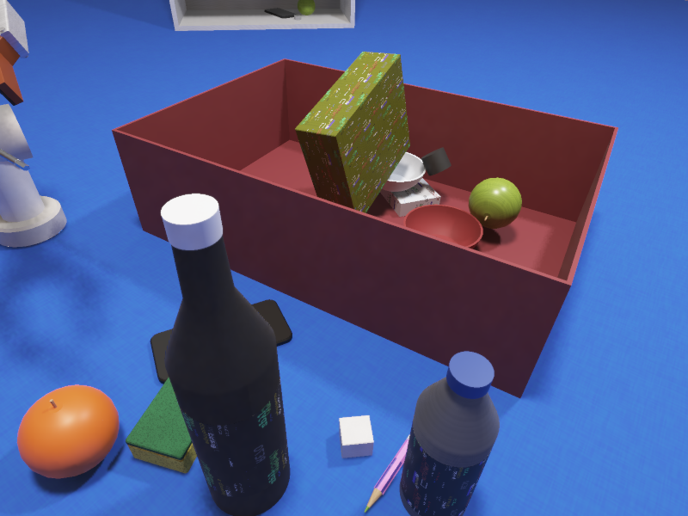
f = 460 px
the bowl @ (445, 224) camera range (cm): 73.5
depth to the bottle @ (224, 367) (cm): 28.9
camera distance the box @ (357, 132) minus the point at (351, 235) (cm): 10.5
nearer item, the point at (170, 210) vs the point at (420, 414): point at (170, 210)
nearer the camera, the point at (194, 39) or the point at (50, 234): point at (50, 234)
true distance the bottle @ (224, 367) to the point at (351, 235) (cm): 25.2
